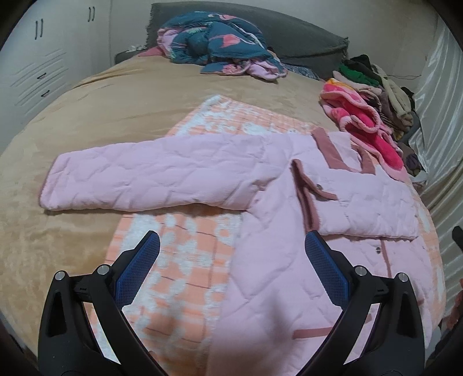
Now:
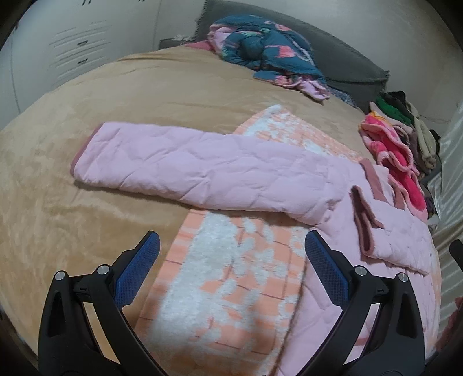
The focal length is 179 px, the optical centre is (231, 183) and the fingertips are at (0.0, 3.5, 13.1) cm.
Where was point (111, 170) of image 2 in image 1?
[64, 195]
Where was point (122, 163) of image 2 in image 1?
[71, 187]
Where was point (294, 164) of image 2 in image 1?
[219, 152]
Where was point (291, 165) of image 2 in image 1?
[215, 154]
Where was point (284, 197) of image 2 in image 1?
[197, 188]
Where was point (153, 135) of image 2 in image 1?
[94, 156]
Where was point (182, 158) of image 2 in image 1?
[113, 172]
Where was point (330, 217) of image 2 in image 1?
[260, 198]
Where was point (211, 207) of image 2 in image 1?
[137, 210]
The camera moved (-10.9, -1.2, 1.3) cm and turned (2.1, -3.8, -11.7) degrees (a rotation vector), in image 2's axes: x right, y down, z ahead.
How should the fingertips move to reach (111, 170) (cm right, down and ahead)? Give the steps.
Match in image 1: (64, 195)
Lens distortion: too large to triangulate
Depth by eye ≈ 22.3 cm
Right of the camera ≈ -18.1 cm
Down from the camera ≈ -2.1 cm
From the fingertips = (right, down, depth) - fingertips = (-18.1, -2.1, 22.3) - (0.0, 3.5, 13.1) = (-18.1, -5.6, 9.2) cm
Would closing now pinch that exact spot? no
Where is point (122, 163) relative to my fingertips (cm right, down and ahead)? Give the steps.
Match in image 1: (71, 187)
Lens distortion: too large to triangulate
Depth by eye ≈ 23.5 cm
Right of the camera ≈ -16.6 cm
Down from the camera ≈ -3.1 cm
From the fingertips = (right, down, depth) - fingertips = (-16.6, -3.1, 23.5) - (0.0, 3.5, 13.1) = (-16.6, -6.6, 10.4) cm
Would closing now pinch that exact spot? no
